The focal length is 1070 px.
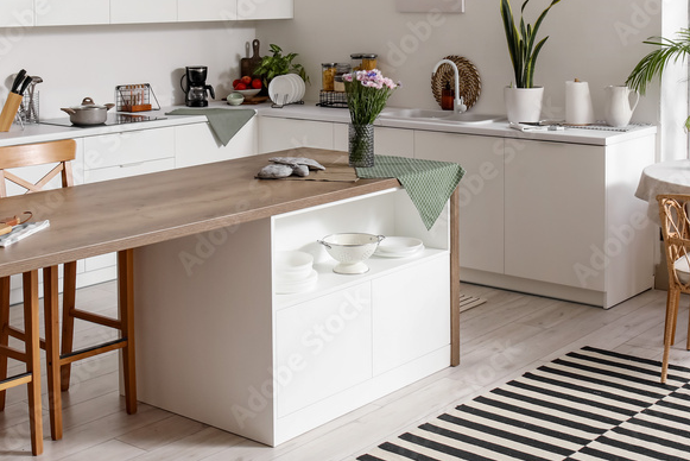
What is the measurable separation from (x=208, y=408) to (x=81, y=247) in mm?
1109

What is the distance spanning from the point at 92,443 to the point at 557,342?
2194 mm

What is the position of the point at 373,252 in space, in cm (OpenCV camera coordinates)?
(11, 9, 418)

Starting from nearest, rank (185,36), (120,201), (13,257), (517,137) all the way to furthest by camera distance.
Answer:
(13,257)
(120,201)
(517,137)
(185,36)

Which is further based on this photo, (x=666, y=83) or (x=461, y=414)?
(x=666, y=83)

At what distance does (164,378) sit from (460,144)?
237 centimetres

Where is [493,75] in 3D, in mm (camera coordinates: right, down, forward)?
(859, -897, 6180)

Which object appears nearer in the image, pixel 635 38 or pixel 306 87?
pixel 635 38

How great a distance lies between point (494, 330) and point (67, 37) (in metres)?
3.03

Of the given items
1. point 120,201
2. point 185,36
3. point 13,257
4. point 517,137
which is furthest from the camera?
point 185,36

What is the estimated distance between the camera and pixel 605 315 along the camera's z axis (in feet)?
17.6

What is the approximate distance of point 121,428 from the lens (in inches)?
156

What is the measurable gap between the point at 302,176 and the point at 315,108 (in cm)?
269

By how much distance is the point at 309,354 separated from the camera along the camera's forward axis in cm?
386

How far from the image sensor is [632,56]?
5625 mm

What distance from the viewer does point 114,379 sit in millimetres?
4498

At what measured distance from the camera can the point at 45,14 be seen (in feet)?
18.6

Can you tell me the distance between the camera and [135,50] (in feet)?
21.7

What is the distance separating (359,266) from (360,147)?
20.5 inches

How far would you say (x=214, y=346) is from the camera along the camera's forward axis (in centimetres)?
389

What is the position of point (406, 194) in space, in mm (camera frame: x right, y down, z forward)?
(260, -153, 4514)

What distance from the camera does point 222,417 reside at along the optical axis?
3.91 meters

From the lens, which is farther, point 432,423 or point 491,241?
point 491,241
